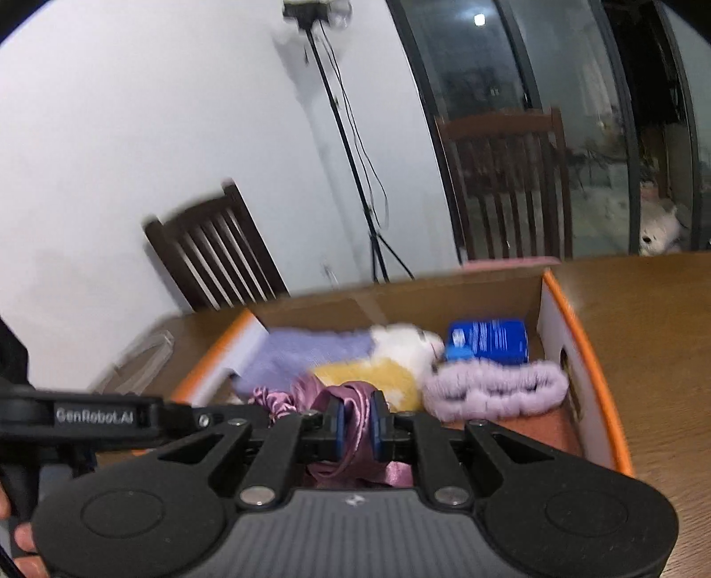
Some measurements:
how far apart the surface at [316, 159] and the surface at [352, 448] About 173.7 cm.
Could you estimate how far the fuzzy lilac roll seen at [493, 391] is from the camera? About 20.5 cm.
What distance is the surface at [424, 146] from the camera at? About 149.2 cm.
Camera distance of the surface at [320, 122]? About 151.0 cm.
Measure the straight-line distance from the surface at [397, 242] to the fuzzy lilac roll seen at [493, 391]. About 168.3 cm.
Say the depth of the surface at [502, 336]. About 27.5 cm.
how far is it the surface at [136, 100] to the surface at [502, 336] About 100.9 cm.
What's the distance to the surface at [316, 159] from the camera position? About 159.4 cm.
